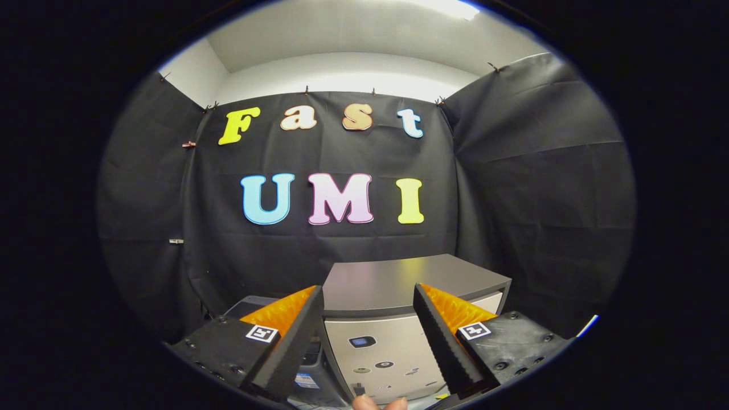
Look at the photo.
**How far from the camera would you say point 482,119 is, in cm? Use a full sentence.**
Point 482,119 sits 75.9 centimeters from the camera.

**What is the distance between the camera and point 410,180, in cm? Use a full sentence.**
Relative to the camera, point 410,180 sits at a depth of 107.0 centimeters.

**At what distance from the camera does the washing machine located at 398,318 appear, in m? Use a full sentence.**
In camera coordinates, the washing machine located at 398,318 has a depth of 0.252 meters.

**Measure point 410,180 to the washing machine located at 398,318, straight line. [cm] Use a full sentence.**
The actual distance between point 410,180 and the washing machine located at 398,318 is close to 93.7 centimeters.

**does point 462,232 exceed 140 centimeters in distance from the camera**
No.

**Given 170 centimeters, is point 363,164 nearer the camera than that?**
Yes.

